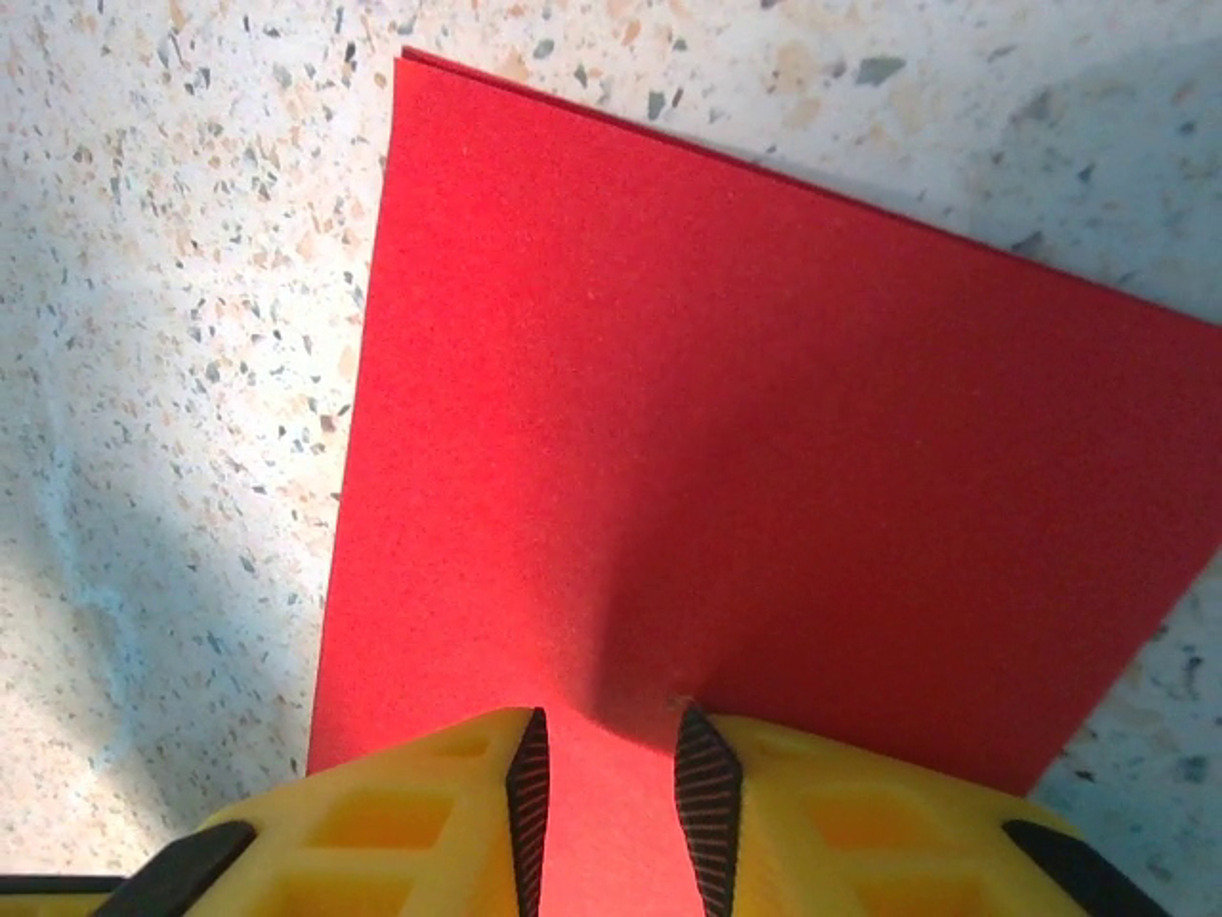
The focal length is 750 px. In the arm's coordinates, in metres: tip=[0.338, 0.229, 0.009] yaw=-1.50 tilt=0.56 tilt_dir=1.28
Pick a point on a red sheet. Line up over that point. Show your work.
Red sheet: at (715, 430)
Going straight down, the gripper lands at: (639, 728)
Gap right in the picture ≈ 0.010 m
Gap up in the picture ≈ 0.040 m
Picture right, in the arm's axes = (cos(yaw), sin(yaw)) = (cos(-1.50), sin(-1.50)) = (0.071, -0.997)
Picture up, in the arm's axes = (-sin(yaw), cos(yaw)) = (0.997, 0.071)
Move = gap right × picture right + gap up × picture up = 0.010 × (0.071, -0.997) + 0.040 × (0.997, 0.071) = (0.041, -0.007) m
Target = tip + move = (0.338, 0.229) + (0.041, -0.007) = (0.379, 0.222) m
Length of the move = √(0.041² + (-0.007)²) = 0.042 m
Lined up to begin with (within 0.02 m)? 0.042 ≥ 0.02, so no
